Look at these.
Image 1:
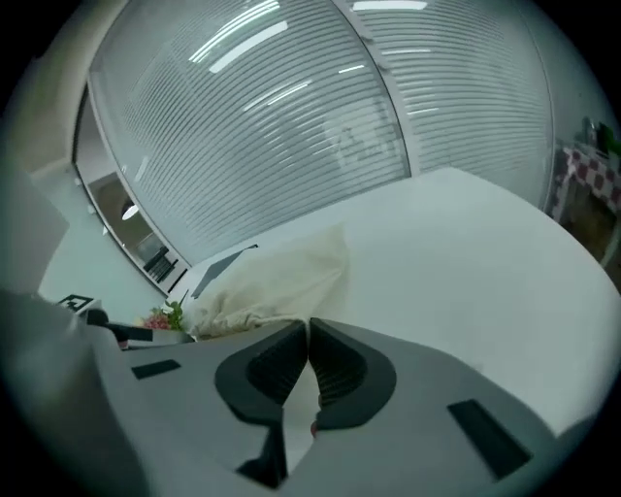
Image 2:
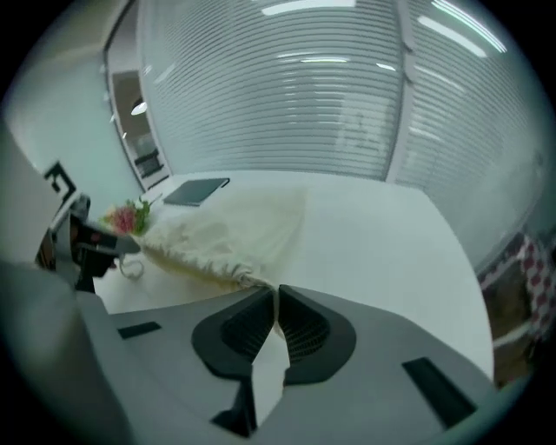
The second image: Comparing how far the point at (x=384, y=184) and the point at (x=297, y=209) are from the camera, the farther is the point at (x=384, y=184).
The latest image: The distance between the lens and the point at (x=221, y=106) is 35.4 centimetres.
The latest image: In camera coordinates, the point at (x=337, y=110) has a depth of 27.4 centimetres.
